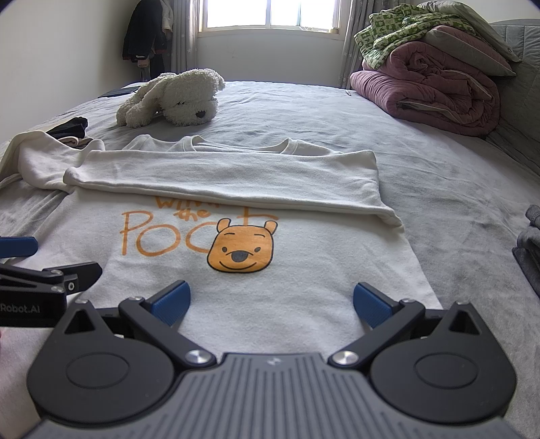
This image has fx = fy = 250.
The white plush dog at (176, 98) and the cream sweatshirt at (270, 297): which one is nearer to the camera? the cream sweatshirt
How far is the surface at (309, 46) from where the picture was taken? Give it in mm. 1873 mm
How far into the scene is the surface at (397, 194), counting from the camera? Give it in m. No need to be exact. 0.26 m
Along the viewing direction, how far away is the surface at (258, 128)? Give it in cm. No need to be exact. 42 cm
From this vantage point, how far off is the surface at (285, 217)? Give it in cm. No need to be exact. 21 cm
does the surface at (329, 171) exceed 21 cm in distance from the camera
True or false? true
